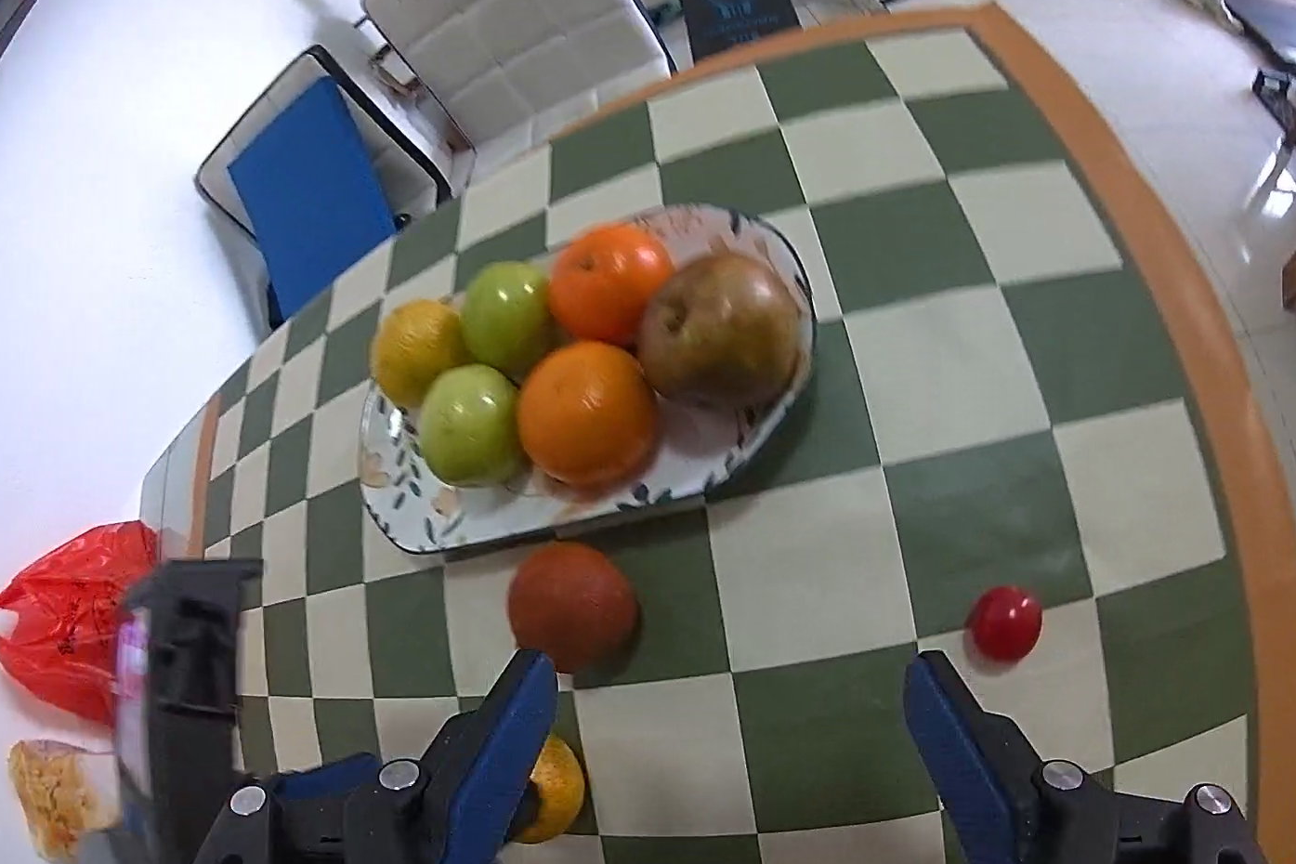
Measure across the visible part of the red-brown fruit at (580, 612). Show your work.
Real size ~ 5.7 cm
Opposite edges: (516, 570), (628, 644)
Size in pixels = sqrt((628 - 516)**2 + (644 - 570)**2) = 134 px
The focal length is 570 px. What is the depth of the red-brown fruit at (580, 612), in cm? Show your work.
Depth = focal length * real size / size in pixels = 570 * 5.7 / 134 = 24.2 cm
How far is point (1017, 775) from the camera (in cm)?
7.2
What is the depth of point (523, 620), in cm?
22.3
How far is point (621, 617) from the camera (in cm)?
23.3
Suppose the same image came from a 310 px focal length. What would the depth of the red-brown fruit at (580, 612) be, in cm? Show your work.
Depth = focal length * real size / size in pixels = 310 * 5.7 / 134 = 13.2 cm
